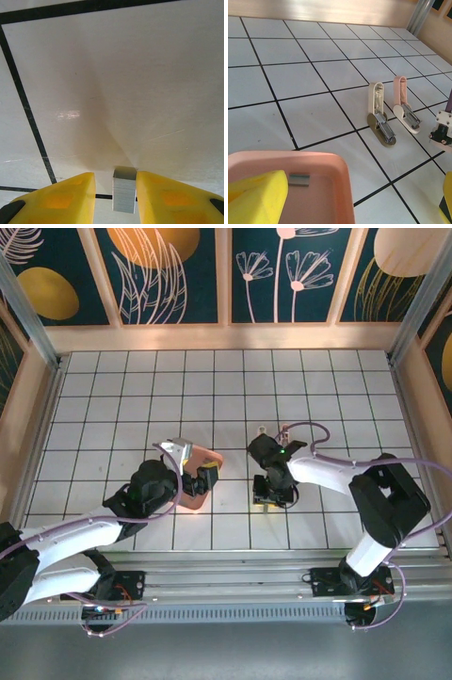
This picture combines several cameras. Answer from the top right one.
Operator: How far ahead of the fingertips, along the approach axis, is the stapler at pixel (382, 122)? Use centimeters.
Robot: roughly 20.7 cm
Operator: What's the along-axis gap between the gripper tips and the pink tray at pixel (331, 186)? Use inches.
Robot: roughly 3.9 in
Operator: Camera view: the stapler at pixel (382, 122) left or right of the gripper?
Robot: right
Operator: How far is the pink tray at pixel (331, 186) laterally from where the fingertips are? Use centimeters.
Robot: left 4.2 cm
